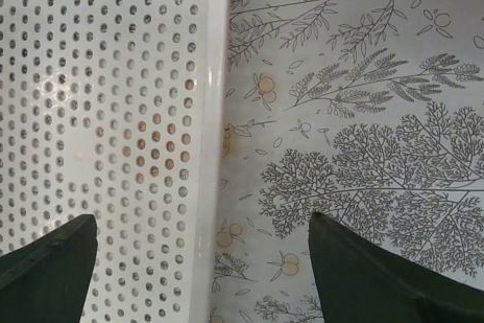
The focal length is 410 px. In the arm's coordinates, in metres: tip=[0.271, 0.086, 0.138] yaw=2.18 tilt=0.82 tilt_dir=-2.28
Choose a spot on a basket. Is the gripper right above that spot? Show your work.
Basket: at (51, 64)
Where the gripper would land: (255, 184)
Gap right in the picture ≈ -0.146 m
Gap up in the picture ≈ 0.084 m
Picture right, in the arm's axes = (cos(yaw), sin(yaw)) = (cos(2.18), sin(2.18)) = (-0.572, 0.820)
Picture up, in the arm's axes = (-sin(yaw), cos(yaw)) = (-0.820, -0.572)
Move = gap right * picture right + gap up * picture up = -0.146 * (-0.572, 0.820) + 0.084 * (-0.820, -0.572) = (0.015, -0.168) m
New position = tip + move = (0.271, 0.086) + (0.015, -0.168) = (0.286, -0.082) m
Distance to move = sqrt(0.015^2 + (-0.168)^2) = 0.169 m
Lined up (within 0.02 m)? 0.169 >= 0.02, so no
